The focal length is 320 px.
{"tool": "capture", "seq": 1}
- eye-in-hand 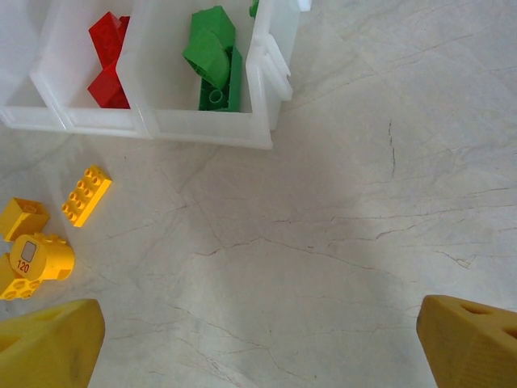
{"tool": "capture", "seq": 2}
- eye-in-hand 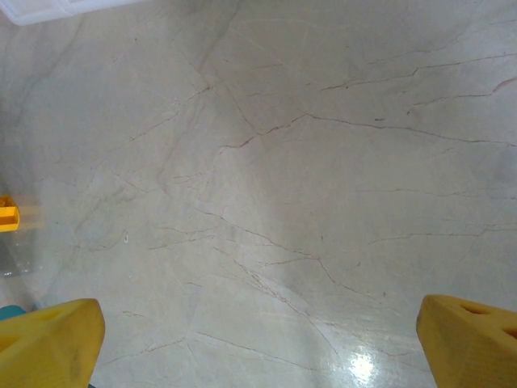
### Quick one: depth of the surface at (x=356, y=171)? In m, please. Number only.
0.174

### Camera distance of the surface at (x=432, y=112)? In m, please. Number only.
0.152

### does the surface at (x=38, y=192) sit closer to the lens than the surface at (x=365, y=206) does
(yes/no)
No

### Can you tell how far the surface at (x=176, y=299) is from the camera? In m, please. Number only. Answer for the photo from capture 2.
0.259

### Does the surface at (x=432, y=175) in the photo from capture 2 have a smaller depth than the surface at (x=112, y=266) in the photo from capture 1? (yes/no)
Yes

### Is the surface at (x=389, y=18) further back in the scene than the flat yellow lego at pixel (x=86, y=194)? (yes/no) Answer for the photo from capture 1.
No

